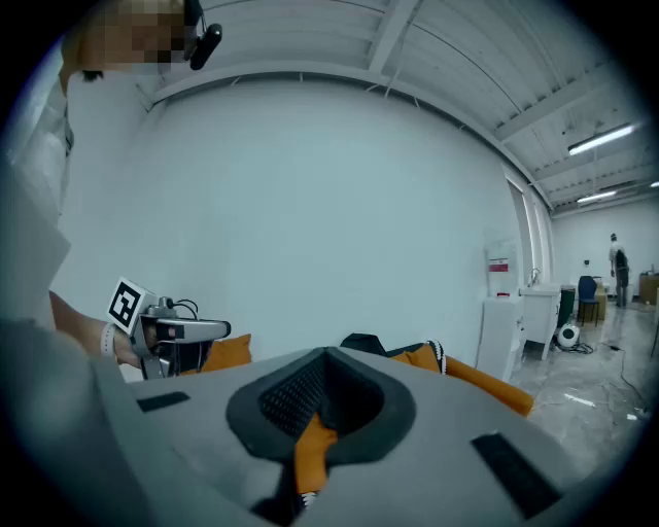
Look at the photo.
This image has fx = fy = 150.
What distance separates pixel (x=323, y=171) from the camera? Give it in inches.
30.4 in from the camera.
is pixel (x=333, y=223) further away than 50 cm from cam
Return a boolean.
true
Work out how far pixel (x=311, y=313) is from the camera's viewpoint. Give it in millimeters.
About 722 mm.
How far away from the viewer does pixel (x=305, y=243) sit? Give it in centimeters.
I'd say 73.5 cm.
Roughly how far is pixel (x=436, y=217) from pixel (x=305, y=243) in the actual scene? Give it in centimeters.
They're about 86.0 cm apart.
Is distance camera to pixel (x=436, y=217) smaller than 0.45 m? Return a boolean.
false
